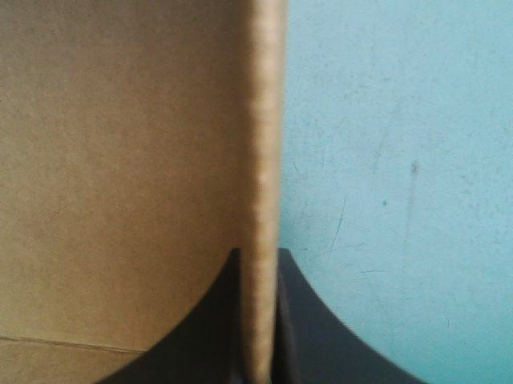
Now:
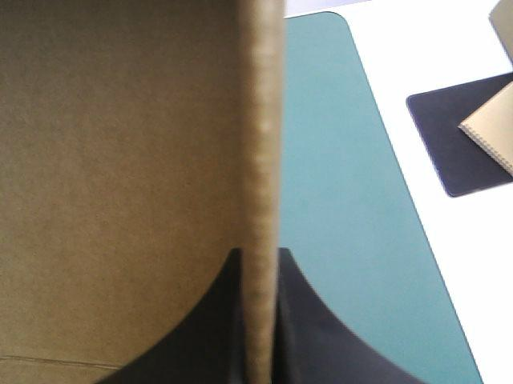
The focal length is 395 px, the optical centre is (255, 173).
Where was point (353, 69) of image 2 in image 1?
out of view
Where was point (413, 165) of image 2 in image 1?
out of view
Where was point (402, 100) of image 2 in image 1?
out of view
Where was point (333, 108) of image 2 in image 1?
out of view
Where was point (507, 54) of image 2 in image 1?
out of view
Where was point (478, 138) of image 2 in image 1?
out of view
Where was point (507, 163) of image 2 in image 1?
out of view
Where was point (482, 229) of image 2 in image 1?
out of view
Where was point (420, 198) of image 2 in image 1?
out of view
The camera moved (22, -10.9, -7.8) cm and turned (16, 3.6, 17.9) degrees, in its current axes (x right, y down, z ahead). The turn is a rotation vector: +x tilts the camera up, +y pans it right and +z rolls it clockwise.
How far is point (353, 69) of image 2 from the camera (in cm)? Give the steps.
In image 1: out of view, so can't triangulate
Depth by eye ≈ 51.7 cm
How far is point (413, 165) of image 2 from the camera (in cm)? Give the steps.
In image 1: out of view, so can't triangulate
Depth by eye ≈ 46.5 cm
